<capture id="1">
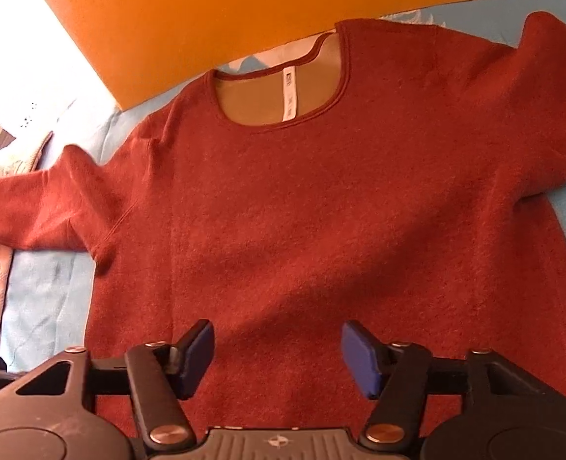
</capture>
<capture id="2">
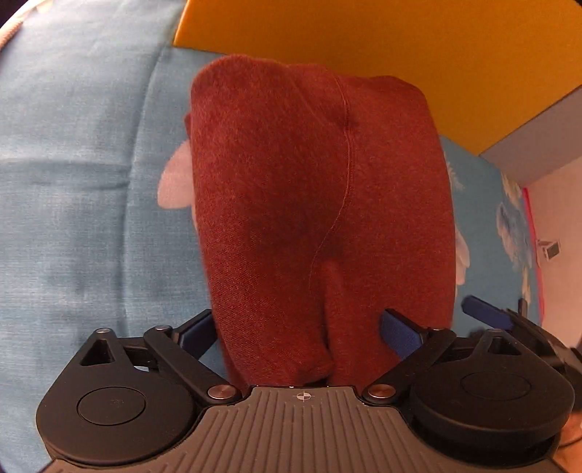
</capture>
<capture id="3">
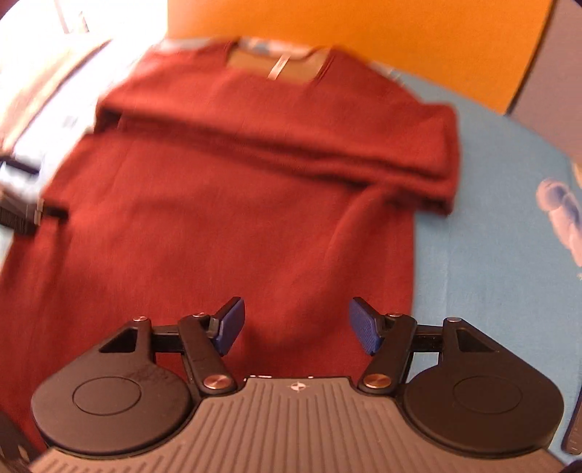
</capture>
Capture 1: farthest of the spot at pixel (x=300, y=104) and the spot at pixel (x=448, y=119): The spot at pixel (x=300, y=104).
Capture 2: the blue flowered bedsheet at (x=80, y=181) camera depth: 116 mm.
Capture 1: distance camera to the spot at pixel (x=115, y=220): 344 mm.
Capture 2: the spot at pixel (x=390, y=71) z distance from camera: 250 mm.
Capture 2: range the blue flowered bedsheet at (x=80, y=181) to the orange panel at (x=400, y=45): 309 mm.
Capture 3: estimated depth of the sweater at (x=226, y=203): 222 mm.
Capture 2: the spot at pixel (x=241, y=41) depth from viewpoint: 185 mm.
